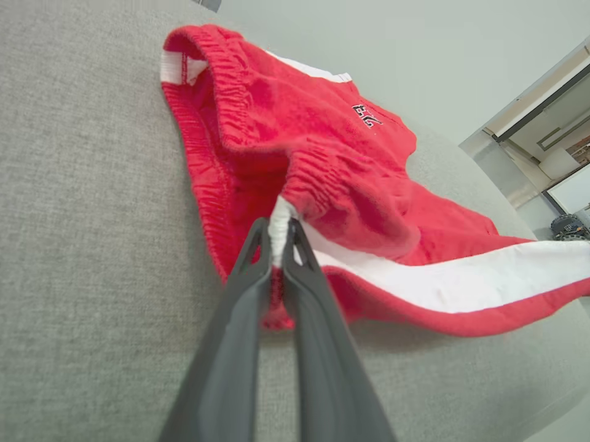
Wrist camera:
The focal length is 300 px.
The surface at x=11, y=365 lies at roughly 87 mm from the camera.
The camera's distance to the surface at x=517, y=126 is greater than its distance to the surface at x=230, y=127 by 3618 mm.
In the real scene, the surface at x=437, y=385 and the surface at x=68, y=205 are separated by 237 mm, point to point.
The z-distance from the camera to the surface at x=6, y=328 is 89 mm.
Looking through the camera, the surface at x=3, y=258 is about 96 mm away.
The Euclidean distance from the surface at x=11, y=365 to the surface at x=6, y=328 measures 12 mm.
